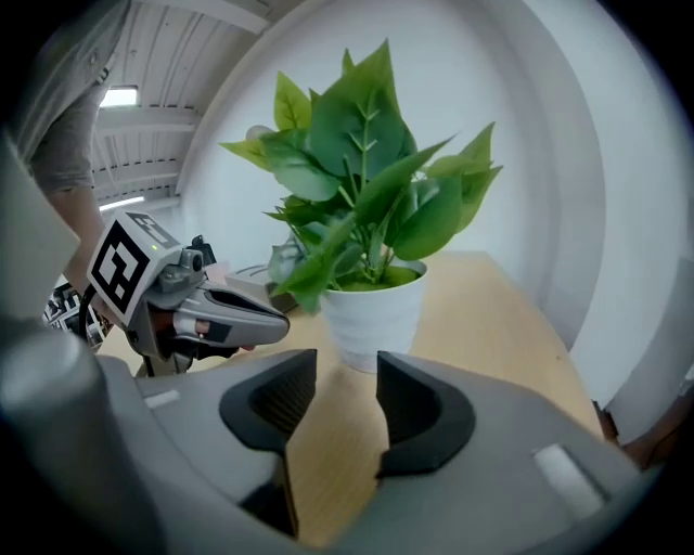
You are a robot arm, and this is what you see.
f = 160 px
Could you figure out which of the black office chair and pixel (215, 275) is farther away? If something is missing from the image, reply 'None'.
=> None
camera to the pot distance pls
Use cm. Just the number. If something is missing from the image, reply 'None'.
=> 12.0
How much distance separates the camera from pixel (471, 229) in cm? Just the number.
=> 51.4
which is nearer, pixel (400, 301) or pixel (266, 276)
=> pixel (400, 301)
